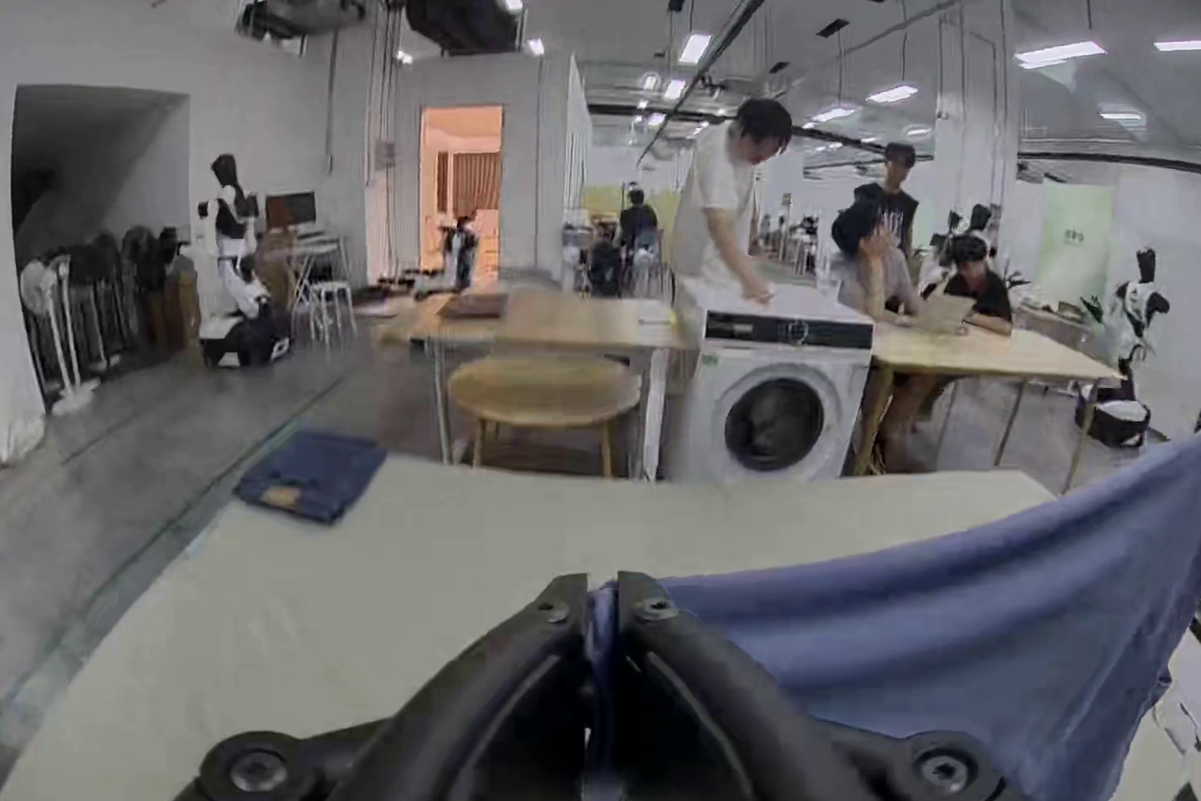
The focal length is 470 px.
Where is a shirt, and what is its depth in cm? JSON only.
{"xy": [722, 179], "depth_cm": 166.2}
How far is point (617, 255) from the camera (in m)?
2.68
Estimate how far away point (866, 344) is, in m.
1.35
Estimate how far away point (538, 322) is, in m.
1.55
